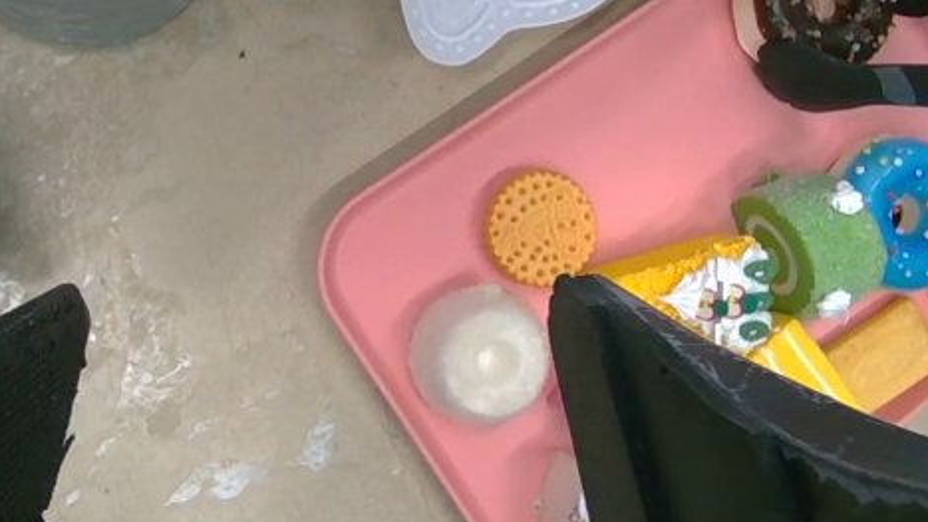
**Is the right half of the image free of the blue donut? Answer in JSON.**
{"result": "no"}

**From the camera's view, which side of the blue donut, left or right, is farther from the gripper? Answer in JSON.**
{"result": "right"}

